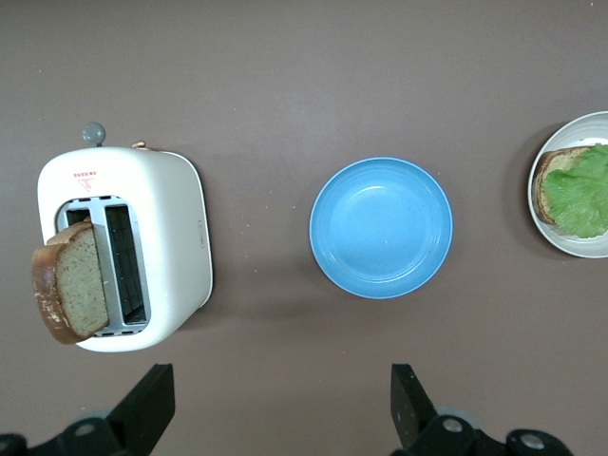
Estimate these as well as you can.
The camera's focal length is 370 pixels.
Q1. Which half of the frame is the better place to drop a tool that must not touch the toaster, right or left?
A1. right

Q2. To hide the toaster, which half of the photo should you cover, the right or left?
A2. left

